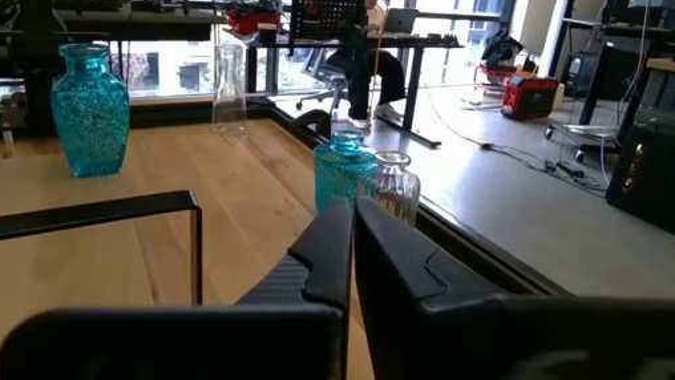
Along its longest axis, the blue vase @ (88, 93) measures 13 cm.
Measured from the camera, the blue vase @ (88, 93) is 40 cm away.
